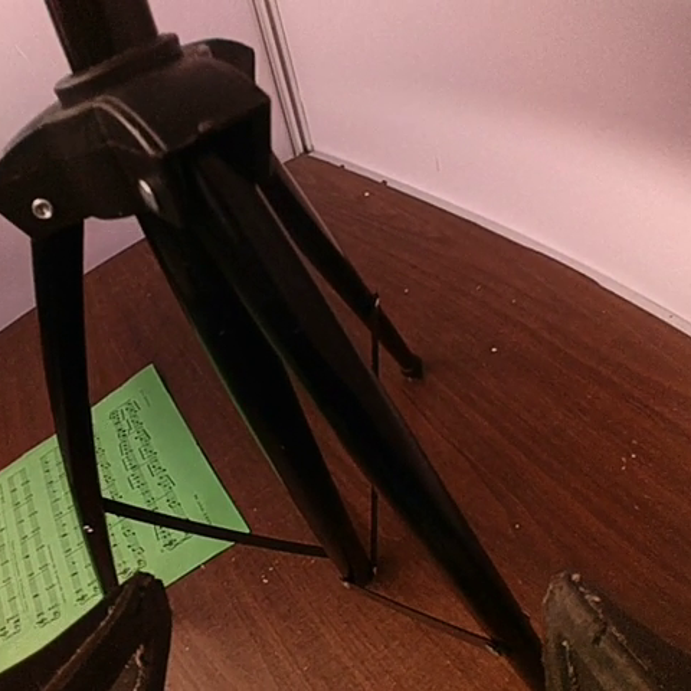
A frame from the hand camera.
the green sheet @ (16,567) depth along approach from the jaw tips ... 149 mm
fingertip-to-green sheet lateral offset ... 277 mm left
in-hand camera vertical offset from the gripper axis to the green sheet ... 212 mm down
